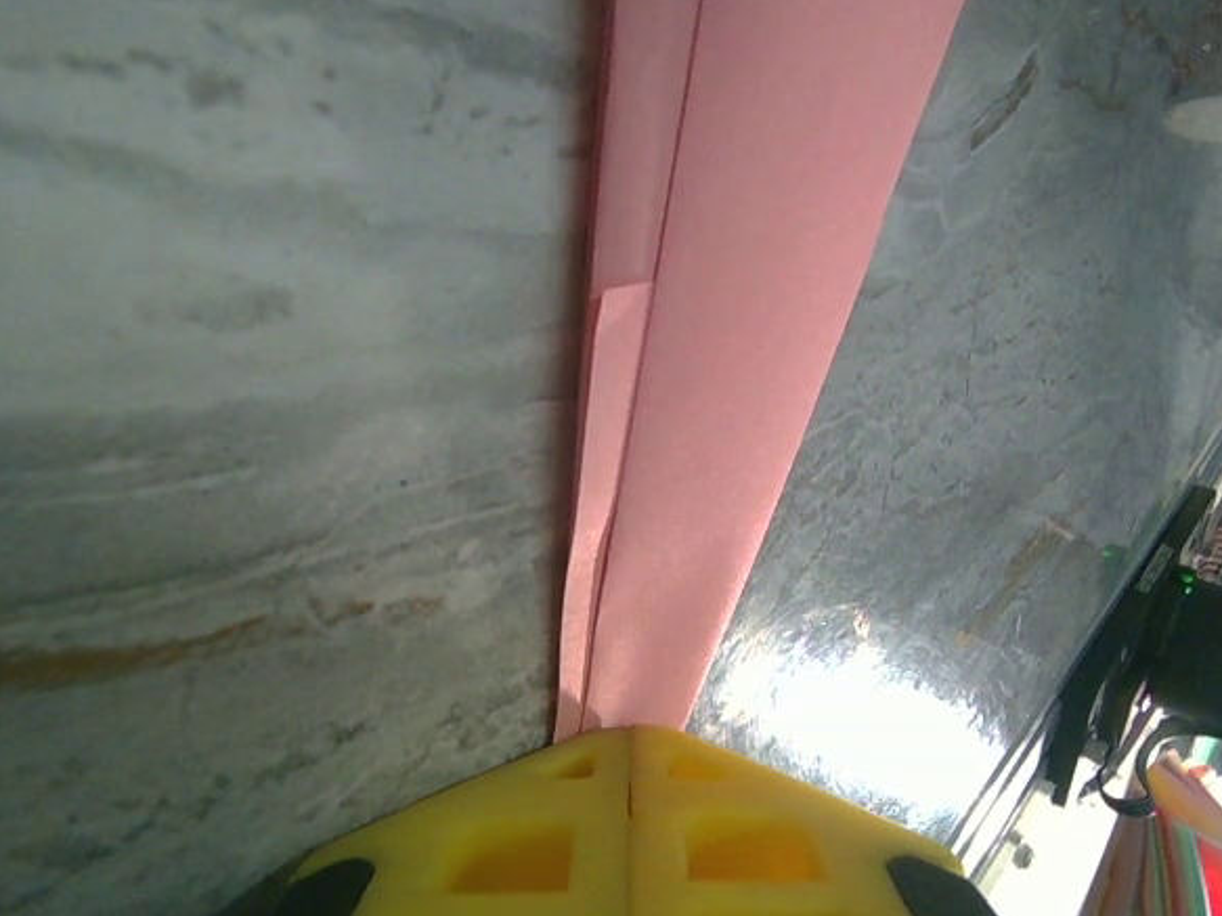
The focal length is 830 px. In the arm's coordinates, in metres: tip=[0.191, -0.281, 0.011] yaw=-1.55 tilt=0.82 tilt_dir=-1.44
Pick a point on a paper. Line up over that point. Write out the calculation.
Paper: at (749, 338)
Going straight down, the gripper lands at: (611, 766)
Error right in the image ≈ 0.017 m
Error up in the image ≈ 0.048 m
Image right, in the arm's axes = (cos(yaw), sin(yaw)) = (cos(-1.55), sin(-1.55)) = (0.021, -1.000)
Image up, in the arm's axes = (-sin(yaw), cos(yaw)) = (1.000, 0.021)
Move = error right · image right + error up · image up = 0.017 · (0.021, -1.000) + 0.048 · (1.000, 0.021) = (0.048, -0.016) m
Goal = tip + move = (0.191, -0.281) + (0.048, -0.016) = (0.239, -0.297) m
Length of the move = √(0.048² + (-0.016)²) = 0.051 m
Lined up before the move (within 0.02 m)? 0.051 ≥ 0.02, so no
